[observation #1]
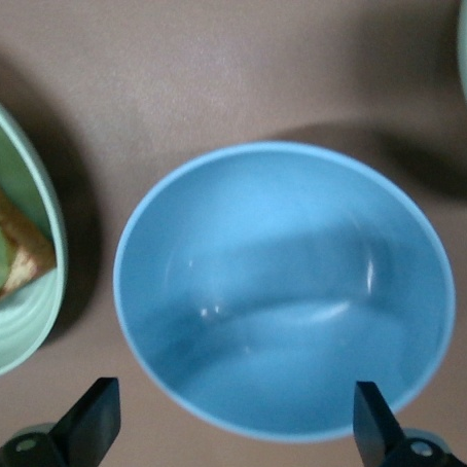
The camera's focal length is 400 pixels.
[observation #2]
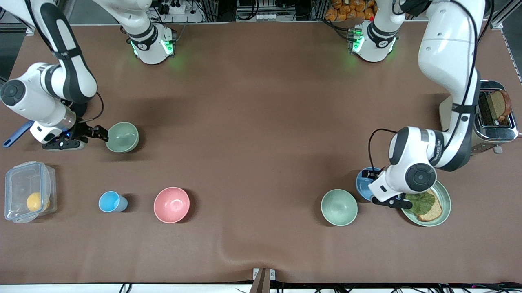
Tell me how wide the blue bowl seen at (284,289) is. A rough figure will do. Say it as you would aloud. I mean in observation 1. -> thirteen centimetres
